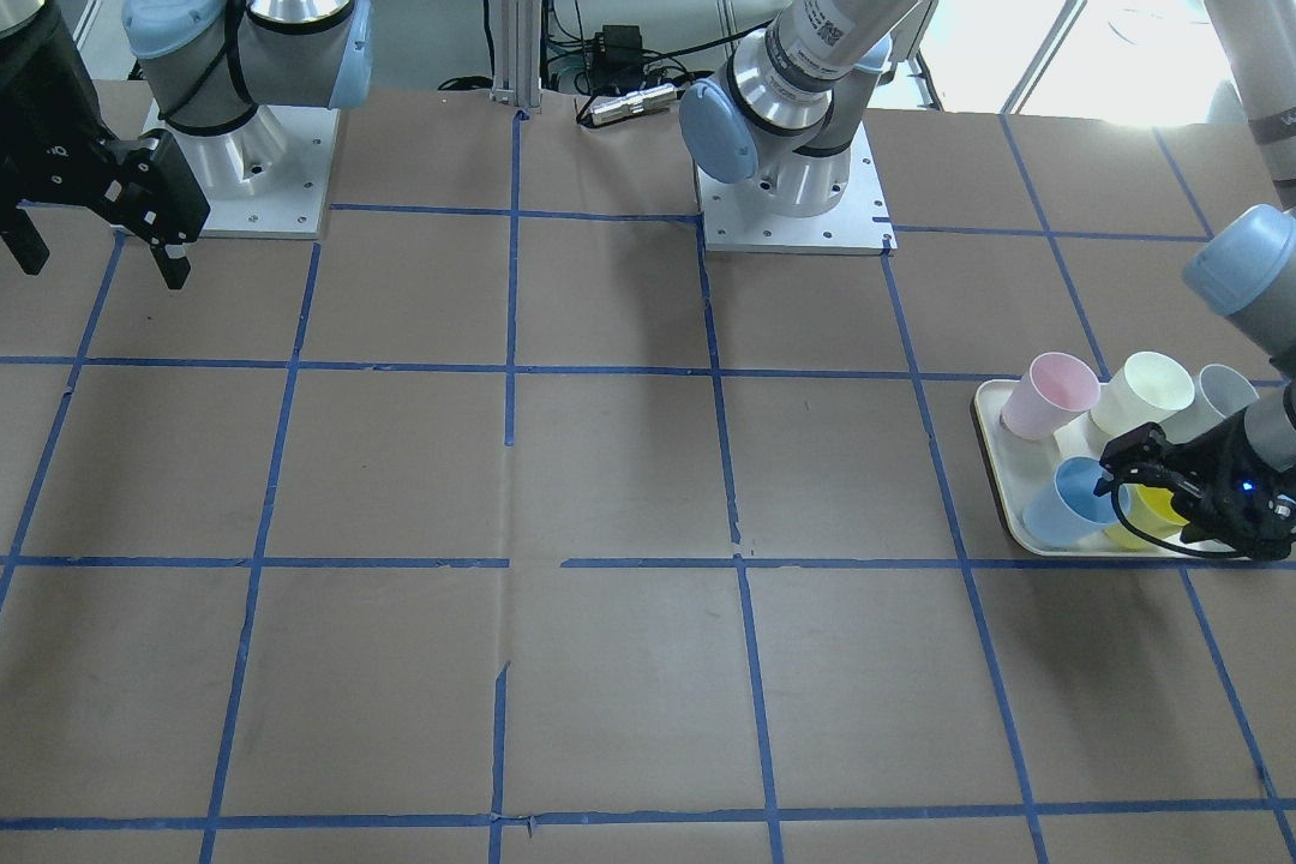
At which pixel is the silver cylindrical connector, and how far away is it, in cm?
(630, 103), 117.9 cm
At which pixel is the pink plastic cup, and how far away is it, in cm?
(1055, 387), 93.7 cm
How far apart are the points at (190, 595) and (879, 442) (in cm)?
74.8
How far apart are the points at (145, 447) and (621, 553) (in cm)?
52.2
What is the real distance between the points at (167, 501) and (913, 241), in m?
0.954
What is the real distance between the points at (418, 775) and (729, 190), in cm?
80.1
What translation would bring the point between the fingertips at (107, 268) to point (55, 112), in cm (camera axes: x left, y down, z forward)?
-3.9, -5.4, -11.7
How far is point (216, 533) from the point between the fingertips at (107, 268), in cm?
38.7
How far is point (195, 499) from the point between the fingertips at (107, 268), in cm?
38.9
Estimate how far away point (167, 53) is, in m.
0.903
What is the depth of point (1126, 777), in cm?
77.4
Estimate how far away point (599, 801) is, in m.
0.744
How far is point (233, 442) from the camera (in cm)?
90.4
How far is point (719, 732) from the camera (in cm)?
77.7
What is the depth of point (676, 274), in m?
1.052
